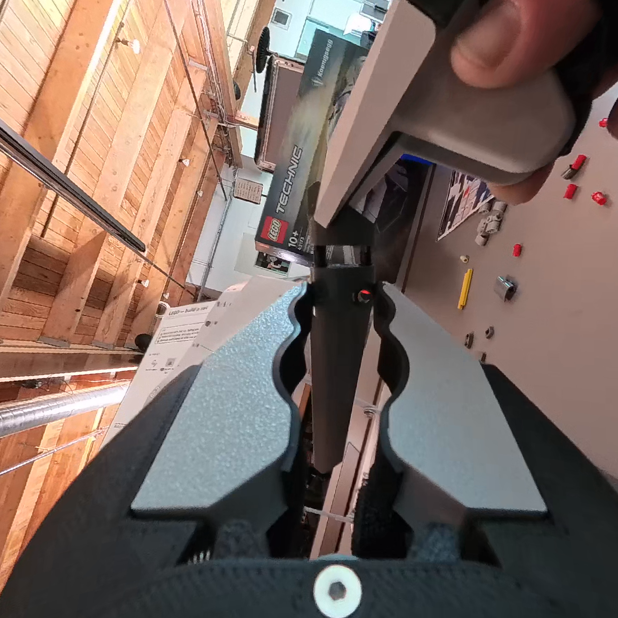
Operator: How far is the spot at [313, 56] from where the picture was taken? Answer in a sentence.
Robot: The photo places the spot at [313, 56] at a depth of 68.3 cm.
Operator: How far is the spot at [519, 428] from where the picture was taken? Answer in a sentence.
Robot: The photo places the spot at [519, 428] at a depth of 7.2 cm.
Operator: How far is the spot at [344, 172] from where the picture was taken? Answer in a sentence.
Robot: The photo places the spot at [344, 172] at a depth of 12.3 cm.
Operator: How far is the spot at [567, 174] from where the picture was taken? Answer in a sentence.
Robot: The photo places the spot at [567, 174] at a depth of 26.8 cm.
Operator: How far is the spot at [297, 280] from where the picture was taken? Answer in a sentence.
Robot: The photo places the spot at [297, 280] at a depth of 53.8 cm.
Operator: How far is the spot at [104, 236] from where the picture was taken? Answer in a sentence.
Robot: The photo places the spot at [104, 236] at a depth of 468.4 cm.
Operator: Please report the distance between the lens and the spot at [155, 444]. Answer in a sentence.
Robot: The distance between the lens and the spot at [155, 444] is 7.5 cm.
